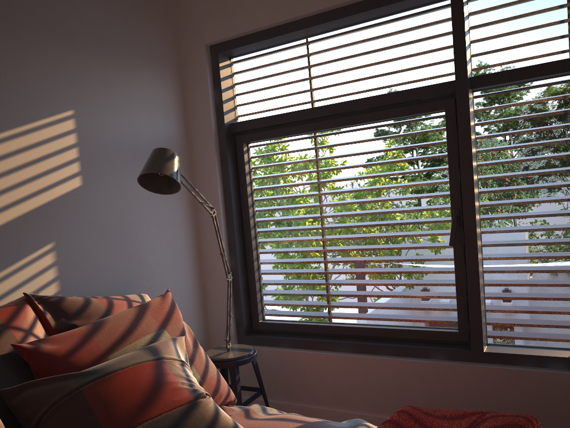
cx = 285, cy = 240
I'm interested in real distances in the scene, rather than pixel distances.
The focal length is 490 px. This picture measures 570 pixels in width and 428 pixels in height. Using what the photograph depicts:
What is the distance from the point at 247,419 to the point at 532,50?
2.15m

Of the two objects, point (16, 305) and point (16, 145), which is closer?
point (16, 305)

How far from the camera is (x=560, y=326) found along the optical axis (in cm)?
245

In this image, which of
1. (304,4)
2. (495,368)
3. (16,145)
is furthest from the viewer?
(304,4)

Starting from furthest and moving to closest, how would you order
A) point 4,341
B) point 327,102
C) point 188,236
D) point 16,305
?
point 188,236 > point 327,102 > point 16,305 > point 4,341

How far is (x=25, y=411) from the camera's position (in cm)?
156

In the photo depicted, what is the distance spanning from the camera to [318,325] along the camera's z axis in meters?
3.05

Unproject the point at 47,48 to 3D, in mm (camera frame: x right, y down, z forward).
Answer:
(-1133, -915, 2347)

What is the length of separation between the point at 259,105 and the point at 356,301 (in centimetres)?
138

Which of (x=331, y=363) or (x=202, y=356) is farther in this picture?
(x=331, y=363)

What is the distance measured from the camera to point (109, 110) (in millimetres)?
2662

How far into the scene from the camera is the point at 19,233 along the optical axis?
219cm

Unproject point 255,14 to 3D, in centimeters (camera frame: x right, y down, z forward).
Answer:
(-17, -133, 290)

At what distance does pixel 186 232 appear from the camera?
10.4 feet

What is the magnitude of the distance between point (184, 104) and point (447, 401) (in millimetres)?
2368

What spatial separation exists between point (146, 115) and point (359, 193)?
1.33 m

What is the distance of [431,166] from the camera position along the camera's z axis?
8.76 ft

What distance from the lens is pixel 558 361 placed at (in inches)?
92.7

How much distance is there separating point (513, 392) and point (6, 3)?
2.97 meters

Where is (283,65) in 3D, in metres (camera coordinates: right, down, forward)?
(-0.01, -1.08, 3.04)

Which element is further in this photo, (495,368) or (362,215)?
(362,215)

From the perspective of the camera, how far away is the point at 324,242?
9.93 ft

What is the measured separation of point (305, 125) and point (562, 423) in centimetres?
206
